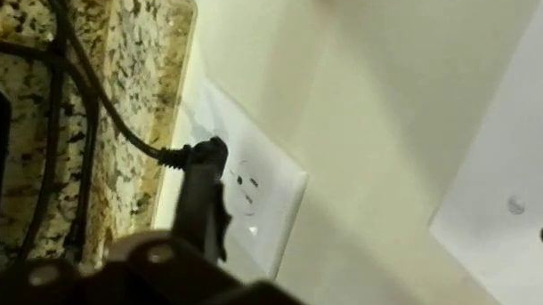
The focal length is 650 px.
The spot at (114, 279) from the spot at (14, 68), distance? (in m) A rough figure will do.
~0.44 meters

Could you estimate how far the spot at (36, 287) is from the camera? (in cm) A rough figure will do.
Roughly 10 centimeters from the viewpoint.

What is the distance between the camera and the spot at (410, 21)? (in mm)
About 289 millimeters from the camera.

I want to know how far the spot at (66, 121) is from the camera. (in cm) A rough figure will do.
Around 56 centimeters.

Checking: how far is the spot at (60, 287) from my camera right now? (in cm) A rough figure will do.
Close to 10 centimeters.

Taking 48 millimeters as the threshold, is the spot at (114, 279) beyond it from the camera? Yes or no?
yes

